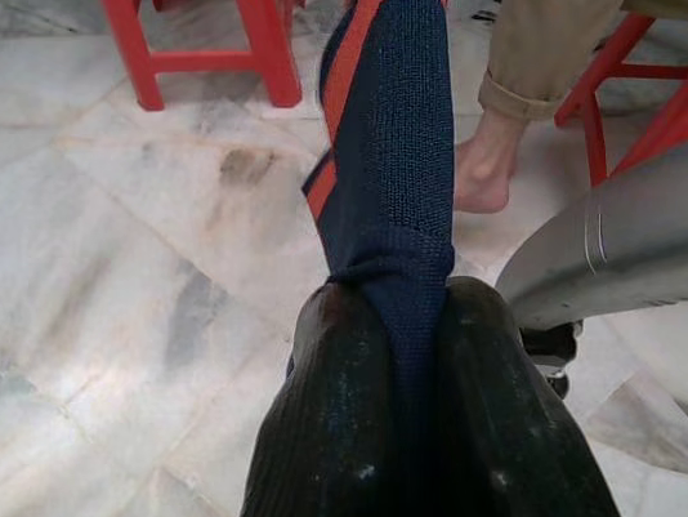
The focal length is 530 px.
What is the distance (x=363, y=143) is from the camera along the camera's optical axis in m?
0.09

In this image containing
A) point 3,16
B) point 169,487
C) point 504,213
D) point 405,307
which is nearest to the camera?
point 405,307

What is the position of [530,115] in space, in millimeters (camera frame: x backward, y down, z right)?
(-708, -195, 254)

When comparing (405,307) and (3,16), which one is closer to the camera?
(405,307)

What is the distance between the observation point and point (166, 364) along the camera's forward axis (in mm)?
875

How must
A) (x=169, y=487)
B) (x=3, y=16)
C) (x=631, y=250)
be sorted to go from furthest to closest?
(x=3, y=16) > (x=169, y=487) > (x=631, y=250)

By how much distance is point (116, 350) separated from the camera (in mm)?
891

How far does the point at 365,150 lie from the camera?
91 millimetres

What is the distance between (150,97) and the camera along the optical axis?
1075 millimetres

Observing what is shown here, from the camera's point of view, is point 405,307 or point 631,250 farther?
point 631,250

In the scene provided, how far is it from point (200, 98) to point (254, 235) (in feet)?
1.14

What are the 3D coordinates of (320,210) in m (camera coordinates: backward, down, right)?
(-0.139, -0.013, -0.006)

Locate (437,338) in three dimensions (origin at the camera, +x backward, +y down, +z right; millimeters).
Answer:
(-73, 11, 13)

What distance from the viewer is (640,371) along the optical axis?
2.783 feet

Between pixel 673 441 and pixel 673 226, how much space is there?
70.3cm

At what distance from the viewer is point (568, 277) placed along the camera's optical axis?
359 millimetres

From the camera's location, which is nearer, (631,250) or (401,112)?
(401,112)

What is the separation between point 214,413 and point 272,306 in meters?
0.20

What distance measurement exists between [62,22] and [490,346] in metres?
1.43

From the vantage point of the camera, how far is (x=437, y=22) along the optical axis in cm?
9.2

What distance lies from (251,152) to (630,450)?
85.1cm

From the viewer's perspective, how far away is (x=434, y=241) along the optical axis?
80 mm

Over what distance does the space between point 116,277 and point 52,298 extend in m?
0.12
